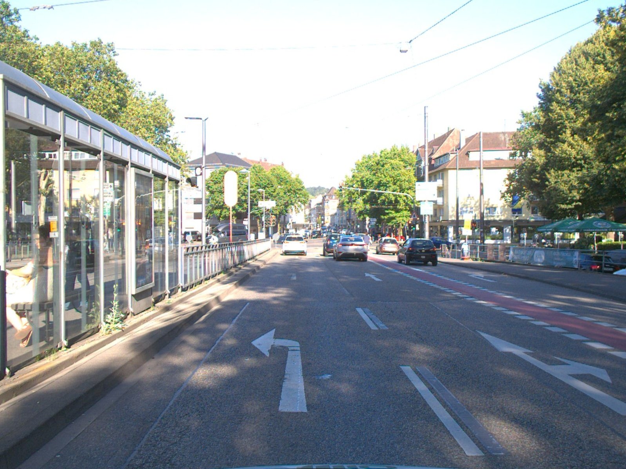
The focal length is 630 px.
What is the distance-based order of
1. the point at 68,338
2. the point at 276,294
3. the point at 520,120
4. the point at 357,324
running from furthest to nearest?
the point at 520,120 → the point at 276,294 → the point at 357,324 → the point at 68,338

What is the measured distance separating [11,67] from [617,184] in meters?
30.6

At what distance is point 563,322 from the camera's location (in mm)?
11456

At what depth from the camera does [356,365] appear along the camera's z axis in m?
7.43

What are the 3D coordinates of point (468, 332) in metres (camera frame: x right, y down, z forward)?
(2.53, 1.51, 10.24)

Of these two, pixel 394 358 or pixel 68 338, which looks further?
pixel 394 358

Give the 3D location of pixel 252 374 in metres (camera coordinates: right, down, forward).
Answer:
(-0.67, 1.50, 7.08)

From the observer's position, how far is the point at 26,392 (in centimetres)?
549

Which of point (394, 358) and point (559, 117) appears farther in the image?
point (559, 117)

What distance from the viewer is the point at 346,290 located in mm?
17921

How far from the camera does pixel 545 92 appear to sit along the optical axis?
56.7 metres

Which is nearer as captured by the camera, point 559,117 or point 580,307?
point 580,307

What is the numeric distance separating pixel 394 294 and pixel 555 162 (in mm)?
42354

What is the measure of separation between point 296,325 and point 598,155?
25854 mm

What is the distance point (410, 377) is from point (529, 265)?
25926 millimetres

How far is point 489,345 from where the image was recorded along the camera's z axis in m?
8.93

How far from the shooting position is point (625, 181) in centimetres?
2843

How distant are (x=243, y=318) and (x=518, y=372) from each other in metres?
5.71

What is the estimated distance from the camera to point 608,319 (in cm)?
1199

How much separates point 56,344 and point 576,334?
773cm

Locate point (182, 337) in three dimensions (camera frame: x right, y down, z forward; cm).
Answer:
(-194, 147, 943)

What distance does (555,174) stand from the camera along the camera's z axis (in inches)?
2088

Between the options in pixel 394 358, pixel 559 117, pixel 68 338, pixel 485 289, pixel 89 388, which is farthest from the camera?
pixel 559 117
